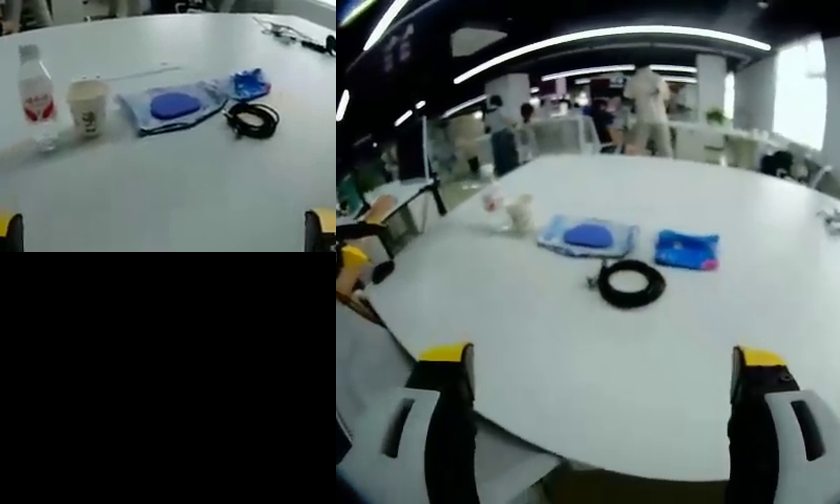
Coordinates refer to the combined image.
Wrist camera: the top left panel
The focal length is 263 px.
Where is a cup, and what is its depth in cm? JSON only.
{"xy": [88, 106], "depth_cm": 40.0}
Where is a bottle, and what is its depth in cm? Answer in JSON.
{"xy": [36, 95], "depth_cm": 34.4}
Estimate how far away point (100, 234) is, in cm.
28.4
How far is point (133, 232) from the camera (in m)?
0.291
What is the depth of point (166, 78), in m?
0.649
